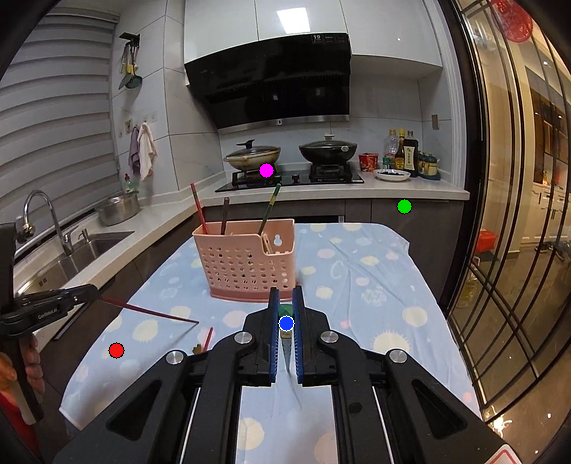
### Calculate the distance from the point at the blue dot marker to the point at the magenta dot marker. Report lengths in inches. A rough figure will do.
48 inches

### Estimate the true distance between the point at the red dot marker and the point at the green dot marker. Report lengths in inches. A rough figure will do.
44 inches

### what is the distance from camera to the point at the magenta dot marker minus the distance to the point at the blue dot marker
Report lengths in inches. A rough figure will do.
44 inches

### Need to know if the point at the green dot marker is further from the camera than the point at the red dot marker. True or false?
true

